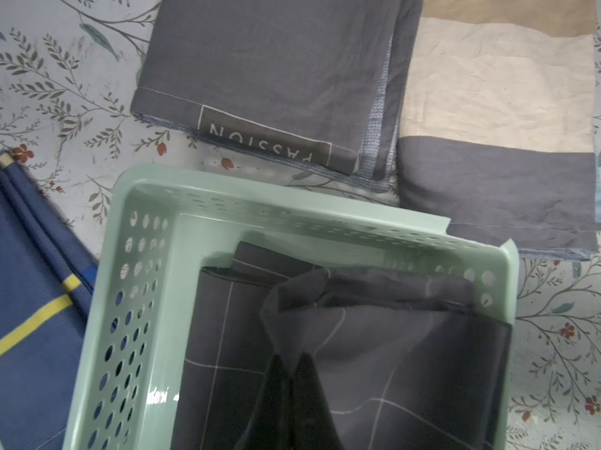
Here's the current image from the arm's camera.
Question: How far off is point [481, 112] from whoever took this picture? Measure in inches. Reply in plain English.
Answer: Measured from the camera, point [481, 112] is 9.9 inches away.

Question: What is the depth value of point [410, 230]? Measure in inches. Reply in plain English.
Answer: In this image, the depth of point [410, 230] is roughly 6.4 inches.

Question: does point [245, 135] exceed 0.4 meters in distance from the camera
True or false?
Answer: false

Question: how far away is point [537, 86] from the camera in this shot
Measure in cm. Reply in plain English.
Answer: Looking through the camera, point [537, 86] is about 26.1 centimeters away.

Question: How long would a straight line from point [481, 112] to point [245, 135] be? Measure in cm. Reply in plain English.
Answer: The segment joining point [481, 112] and point [245, 135] has a length of 22.6 centimeters.

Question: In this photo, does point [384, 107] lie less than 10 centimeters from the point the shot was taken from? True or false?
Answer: false

